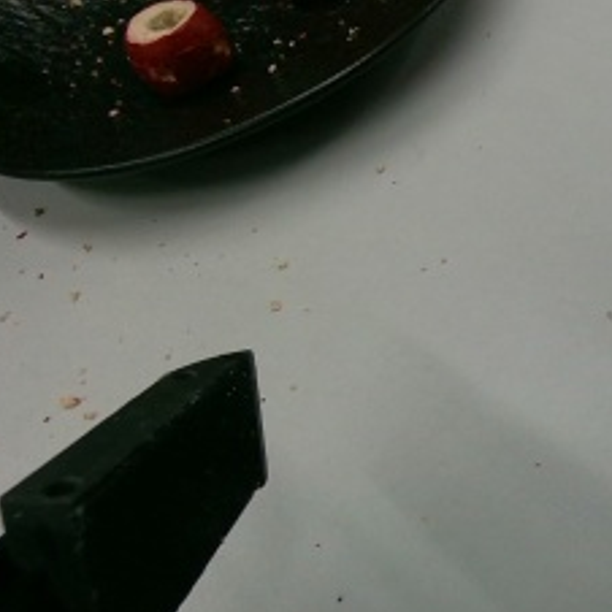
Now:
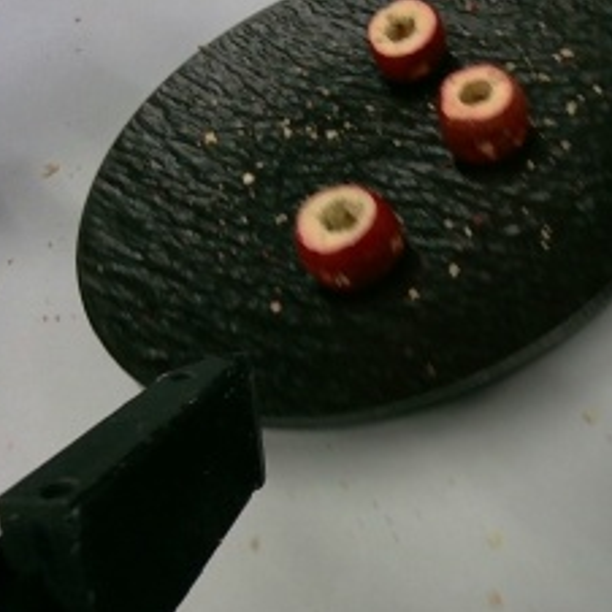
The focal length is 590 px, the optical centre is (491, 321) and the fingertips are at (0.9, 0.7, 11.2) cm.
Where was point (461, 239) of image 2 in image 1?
[284, 48]
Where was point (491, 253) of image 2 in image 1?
[307, 55]
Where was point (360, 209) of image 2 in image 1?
[184, 13]
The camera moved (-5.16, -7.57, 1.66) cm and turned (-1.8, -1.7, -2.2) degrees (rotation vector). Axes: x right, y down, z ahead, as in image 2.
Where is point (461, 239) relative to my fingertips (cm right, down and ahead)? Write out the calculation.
Same point in image 1: (284, 48)
Lens distortion: small
Without the rotation = (284, 48) rotated by (1.8, 1.7, 2.2) degrees = (311, 20)
Parallax in y = 20 − 239 = -219 px
Pixels from centre = 20 − 321 = -301 px
Depth = (focal length × move down − pixels from centre × move ahead) ÷ parallax = (590 × (-7.57) − (-301) × 1.66) ÷ (-219) = (-4466.3 − (-499.66)) ÷ (-219) = -3966.64 ÷ (-219) = 18.1 cm
Right of the camera = (x − centre x) × depth ÷ focal length = (461 − 491) × 18.1 ÷ 590 = -0.9 cm
Down from the camera = (y − centre y) × depth ÷ focal length = (239 − 321) × 18.1 ÷ 590 = -2.5 cm
Offset = (right, down, depth) − fingertips = (-0.9, -2.5, 18.1) − (0.9, 0.7, 11.2) = (-1.8, -3.2, 6.9) cm
Between the fingers? no
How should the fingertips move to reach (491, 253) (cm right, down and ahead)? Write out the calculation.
Same point in image 1: (307, 55)
Lens distortion: small
Without the rotation = (307, 55) rotated by (1.8, 1.7, 2.2) degrees = (334, 28)
Parallax in y = 28 − 253 = -225 px
Pixels from centre = 28 − 321 = -293 px
Depth = (focal length × move down − pixels from centre × move ahead) ÷ parallax = (590 × (-7.57) − (-293) × 1.66) ÷ (-225) = (-4466.3 − (-486.38)) ÷ (-225) = -3979.92 ÷ (-225) = 17.7 cm
Right of the camera = (x − centre x) × depth ÷ focal length = (491 − 491) × 17.7 ÷ 590 = 0.0 cm
Down from the camera = (y − centre y) × depth ÷ focal length = (253 − 321) × 17.7 ÷ 590 = -2.0 cm
Offset = (right, down, depth) − fingertips = (0.0, -2.0, 17.7) − (0.9, 0.7, 11.2) = (-0.9, -2.7, 6.5) cm
Between the fingers? no
